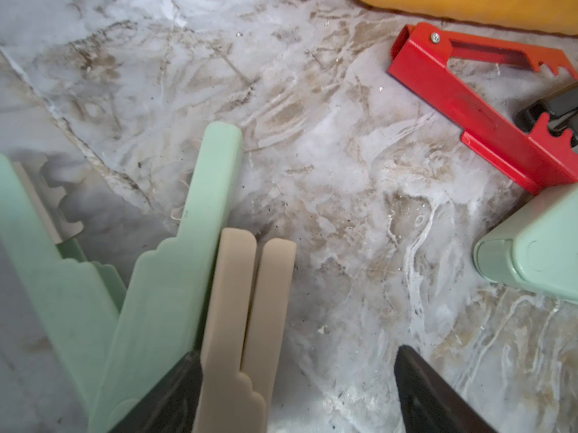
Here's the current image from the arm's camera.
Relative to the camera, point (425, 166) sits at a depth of 168mm.
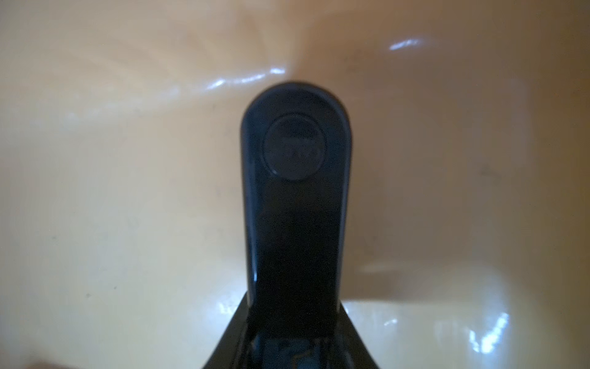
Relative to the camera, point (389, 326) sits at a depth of 98mm.
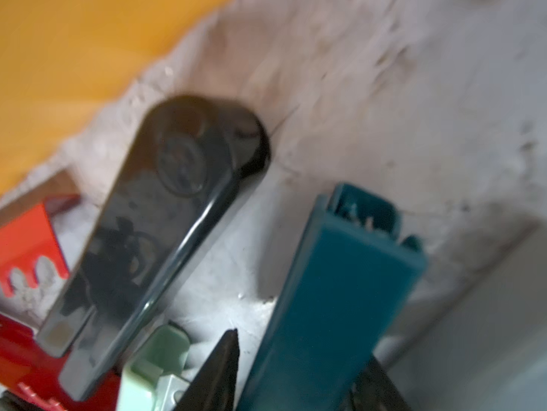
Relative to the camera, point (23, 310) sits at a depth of 167mm.
